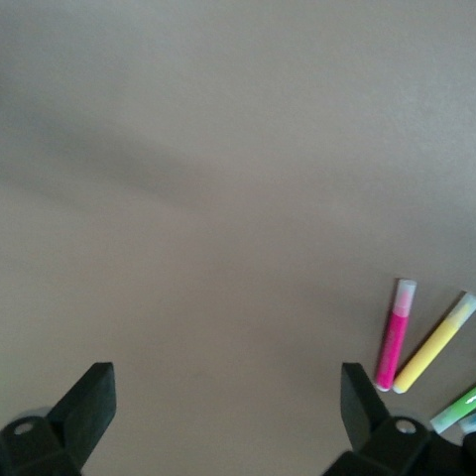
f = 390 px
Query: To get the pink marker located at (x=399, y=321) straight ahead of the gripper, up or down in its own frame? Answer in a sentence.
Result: It's down in the gripper's frame.
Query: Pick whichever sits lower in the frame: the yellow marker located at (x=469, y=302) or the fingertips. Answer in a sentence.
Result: In the frame, the fingertips appear lower than the yellow marker located at (x=469, y=302).
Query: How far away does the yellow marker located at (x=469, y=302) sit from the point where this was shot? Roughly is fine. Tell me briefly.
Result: Approximately 367 mm.
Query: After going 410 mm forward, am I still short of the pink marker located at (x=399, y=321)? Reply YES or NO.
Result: NO
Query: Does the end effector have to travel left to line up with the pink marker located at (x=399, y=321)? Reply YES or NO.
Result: NO
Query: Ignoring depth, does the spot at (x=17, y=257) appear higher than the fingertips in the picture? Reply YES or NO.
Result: YES.
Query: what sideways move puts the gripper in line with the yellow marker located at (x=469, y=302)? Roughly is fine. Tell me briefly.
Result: Best guess: 218 mm to the right.
